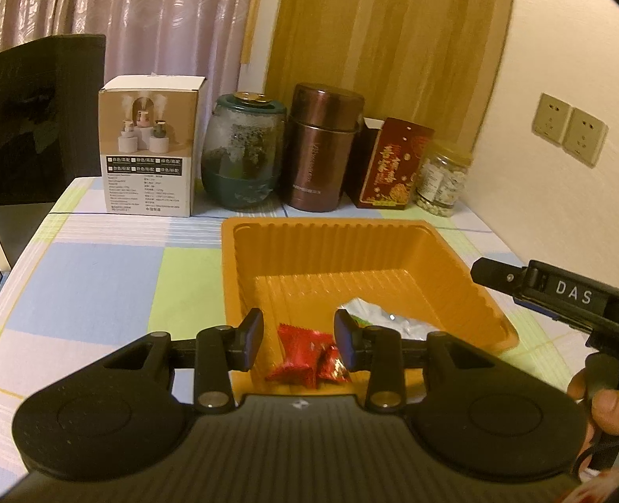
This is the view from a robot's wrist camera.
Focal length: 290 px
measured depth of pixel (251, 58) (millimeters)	608
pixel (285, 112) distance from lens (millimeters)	389
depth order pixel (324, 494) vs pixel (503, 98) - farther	pixel (503, 98)
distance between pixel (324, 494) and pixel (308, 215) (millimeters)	446
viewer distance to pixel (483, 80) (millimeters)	499
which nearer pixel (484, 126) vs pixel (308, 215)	pixel (308, 215)
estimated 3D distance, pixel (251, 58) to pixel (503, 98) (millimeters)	613
